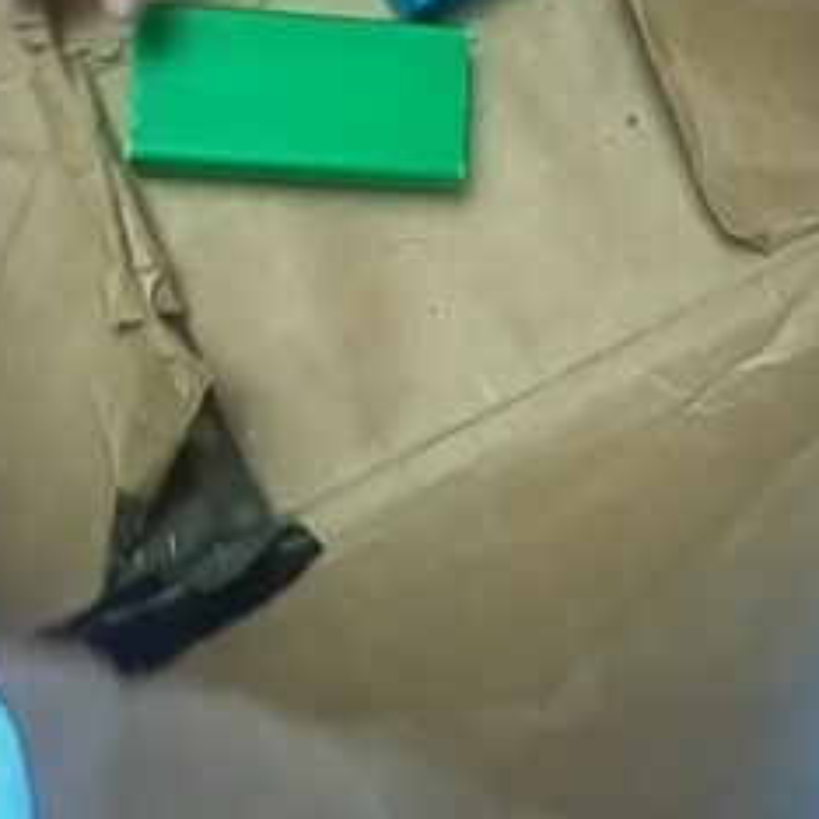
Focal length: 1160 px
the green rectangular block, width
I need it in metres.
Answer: 0.030 metres
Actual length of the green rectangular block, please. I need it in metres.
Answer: 0.060 metres
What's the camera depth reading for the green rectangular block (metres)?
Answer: 0.208 metres
